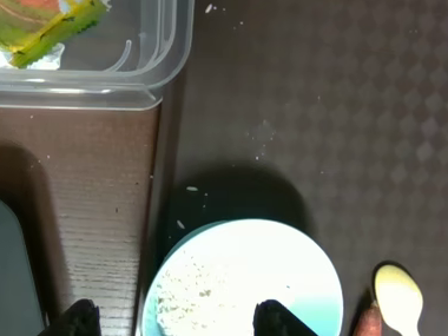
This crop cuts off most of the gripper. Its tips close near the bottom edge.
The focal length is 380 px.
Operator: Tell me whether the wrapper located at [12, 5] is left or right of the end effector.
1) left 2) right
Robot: 1)
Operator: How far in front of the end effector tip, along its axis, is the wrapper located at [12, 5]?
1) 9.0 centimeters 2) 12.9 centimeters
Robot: 2)
